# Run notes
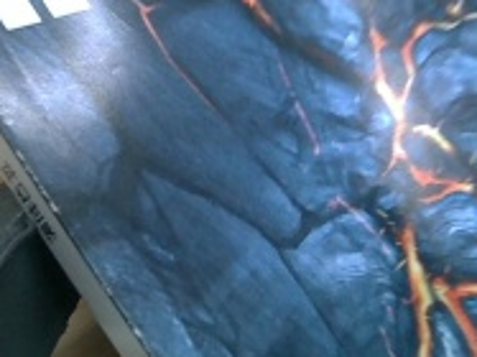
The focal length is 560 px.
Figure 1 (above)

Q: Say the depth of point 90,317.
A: It's 125 millimetres away.
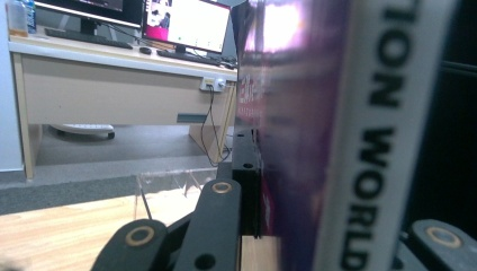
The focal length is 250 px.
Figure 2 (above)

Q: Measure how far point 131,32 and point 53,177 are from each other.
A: Estimated: 1026 millimetres.
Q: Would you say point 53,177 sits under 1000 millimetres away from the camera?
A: Nope
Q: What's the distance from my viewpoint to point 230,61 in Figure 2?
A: 1908 millimetres or so.
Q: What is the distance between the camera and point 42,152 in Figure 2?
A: Roughly 1535 millimetres.
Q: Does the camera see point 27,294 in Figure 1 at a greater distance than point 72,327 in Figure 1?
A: Nope
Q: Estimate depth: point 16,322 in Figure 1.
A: It's 71 millimetres away.
